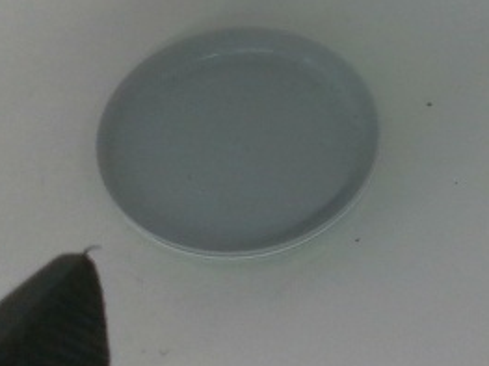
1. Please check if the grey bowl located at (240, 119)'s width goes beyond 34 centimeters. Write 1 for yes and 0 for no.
0
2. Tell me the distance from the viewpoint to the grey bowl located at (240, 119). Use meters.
Looks like 0.604 meters.
